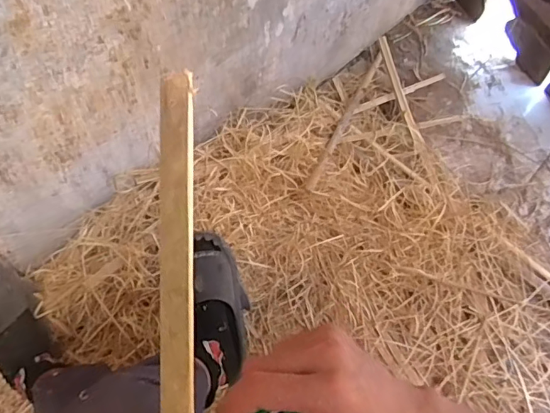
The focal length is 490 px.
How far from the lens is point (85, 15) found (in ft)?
2.220

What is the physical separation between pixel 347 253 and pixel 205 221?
0.304 meters

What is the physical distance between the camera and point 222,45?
94.6 centimetres

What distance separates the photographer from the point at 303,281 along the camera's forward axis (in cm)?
103.7

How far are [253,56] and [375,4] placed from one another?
1.665 ft

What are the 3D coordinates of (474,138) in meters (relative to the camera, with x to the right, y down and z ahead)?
(0.534, -0.184, 1.306)

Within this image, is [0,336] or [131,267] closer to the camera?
[0,336]

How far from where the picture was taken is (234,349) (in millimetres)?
917

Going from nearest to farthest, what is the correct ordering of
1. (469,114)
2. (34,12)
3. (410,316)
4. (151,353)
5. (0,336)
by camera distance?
(34,12)
(0,336)
(151,353)
(410,316)
(469,114)

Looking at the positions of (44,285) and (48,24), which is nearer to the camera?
(48,24)

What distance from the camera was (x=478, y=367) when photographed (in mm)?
947

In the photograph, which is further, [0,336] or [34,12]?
[0,336]

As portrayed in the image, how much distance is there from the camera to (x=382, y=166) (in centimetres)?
111.2

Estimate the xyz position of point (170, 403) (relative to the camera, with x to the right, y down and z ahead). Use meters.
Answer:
(-0.061, 0.114, 0.290)

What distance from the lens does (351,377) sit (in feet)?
1.048

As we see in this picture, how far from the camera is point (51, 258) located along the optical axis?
2.916ft

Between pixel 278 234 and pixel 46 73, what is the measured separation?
1.821ft

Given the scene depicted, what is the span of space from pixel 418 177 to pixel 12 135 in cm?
83.2

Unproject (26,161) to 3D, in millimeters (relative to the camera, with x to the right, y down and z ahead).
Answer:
(-390, -72, 755)

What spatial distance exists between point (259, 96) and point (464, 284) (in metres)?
0.624

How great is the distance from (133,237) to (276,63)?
1.713 feet

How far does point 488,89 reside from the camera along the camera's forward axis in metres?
1.417

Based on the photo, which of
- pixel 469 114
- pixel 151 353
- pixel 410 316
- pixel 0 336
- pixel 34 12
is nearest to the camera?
pixel 34 12
